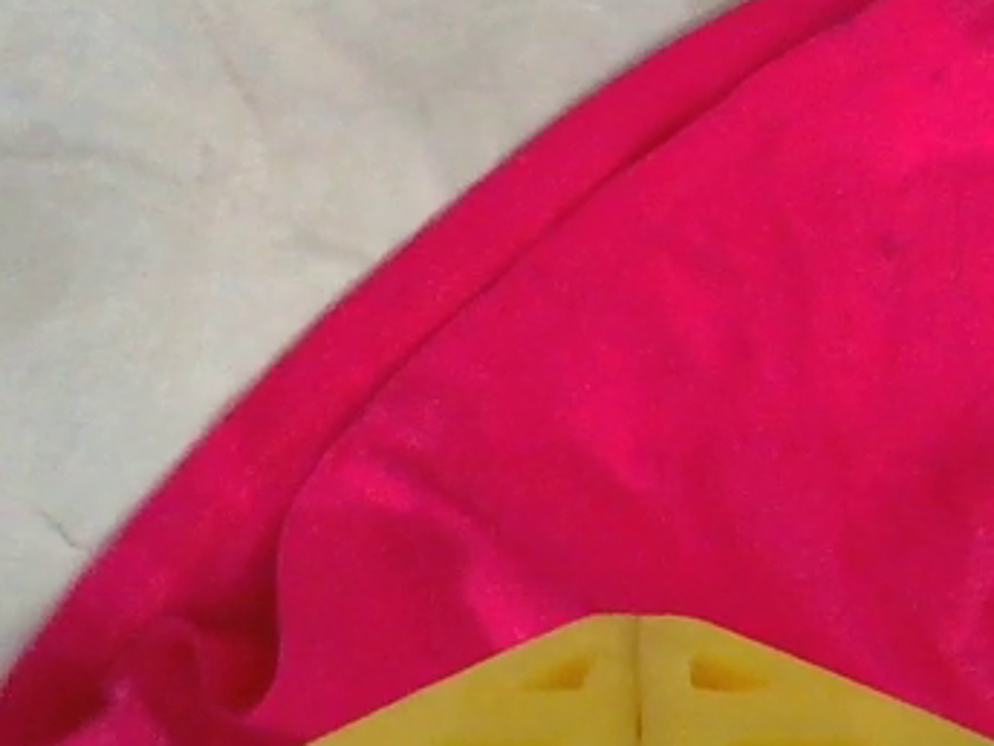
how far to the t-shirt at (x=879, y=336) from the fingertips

27.9 cm

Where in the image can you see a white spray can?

This photo doesn't show any white spray can.

